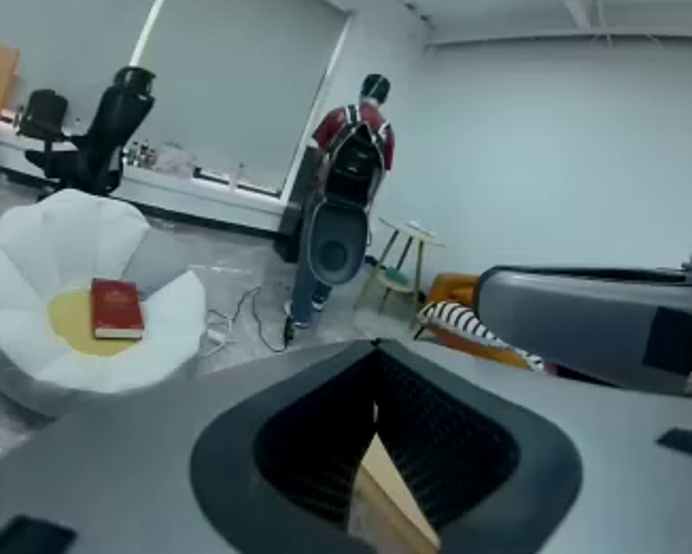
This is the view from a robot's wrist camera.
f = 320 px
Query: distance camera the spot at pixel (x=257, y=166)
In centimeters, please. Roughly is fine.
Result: 306 centimeters
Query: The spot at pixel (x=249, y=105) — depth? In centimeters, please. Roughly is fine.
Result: 271 centimeters
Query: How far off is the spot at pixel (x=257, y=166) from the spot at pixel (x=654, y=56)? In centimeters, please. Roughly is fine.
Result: 361 centimeters
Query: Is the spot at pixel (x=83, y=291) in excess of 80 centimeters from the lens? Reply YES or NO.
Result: YES
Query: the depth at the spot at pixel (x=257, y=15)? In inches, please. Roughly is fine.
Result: 90 inches
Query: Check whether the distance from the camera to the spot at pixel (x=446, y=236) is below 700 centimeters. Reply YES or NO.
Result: YES
